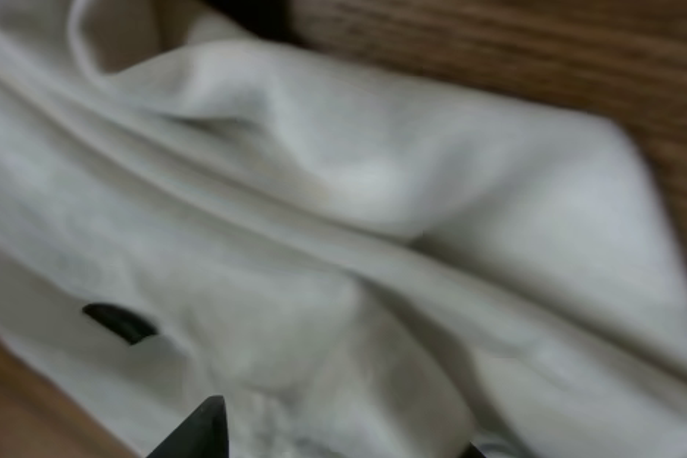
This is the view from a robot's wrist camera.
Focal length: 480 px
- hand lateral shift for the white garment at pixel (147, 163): left by 41 millimeters
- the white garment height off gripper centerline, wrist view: up by 43 millimeters
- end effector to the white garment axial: 35 millimeters
